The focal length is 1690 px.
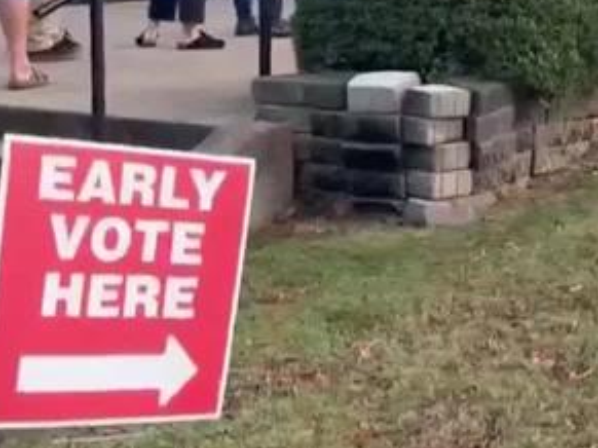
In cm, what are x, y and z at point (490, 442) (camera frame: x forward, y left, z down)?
(457, -51, 59)

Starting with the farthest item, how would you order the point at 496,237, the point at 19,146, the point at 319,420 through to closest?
1. the point at 496,237
2. the point at 319,420
3. the point at 19,146

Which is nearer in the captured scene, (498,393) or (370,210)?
(498,393)

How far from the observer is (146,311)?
4.18m

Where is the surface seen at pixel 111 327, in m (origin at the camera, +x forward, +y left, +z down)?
(4.15, 0.44, 0.24)

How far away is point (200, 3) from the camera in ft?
31.7

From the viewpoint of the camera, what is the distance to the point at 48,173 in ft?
13.1

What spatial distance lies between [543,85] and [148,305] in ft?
9.38

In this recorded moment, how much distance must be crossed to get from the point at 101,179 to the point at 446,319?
173 centimetres

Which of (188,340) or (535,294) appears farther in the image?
(535,294)

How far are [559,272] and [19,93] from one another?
118 inches

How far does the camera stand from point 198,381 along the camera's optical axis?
429 cm

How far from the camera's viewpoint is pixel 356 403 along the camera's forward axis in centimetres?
491

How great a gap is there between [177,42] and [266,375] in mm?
5036

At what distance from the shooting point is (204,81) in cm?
813

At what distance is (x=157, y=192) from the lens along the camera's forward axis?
413 centimetres

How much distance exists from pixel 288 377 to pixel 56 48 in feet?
14.5

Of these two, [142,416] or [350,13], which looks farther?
[350,13]

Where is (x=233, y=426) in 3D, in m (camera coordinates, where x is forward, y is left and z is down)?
(4.85, 0.18, 0.56)

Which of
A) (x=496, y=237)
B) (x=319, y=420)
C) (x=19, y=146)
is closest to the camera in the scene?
(x=19, y=146)

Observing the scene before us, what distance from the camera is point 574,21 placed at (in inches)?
263

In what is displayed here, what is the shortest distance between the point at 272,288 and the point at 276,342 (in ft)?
1.68

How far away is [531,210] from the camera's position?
21.3 ft
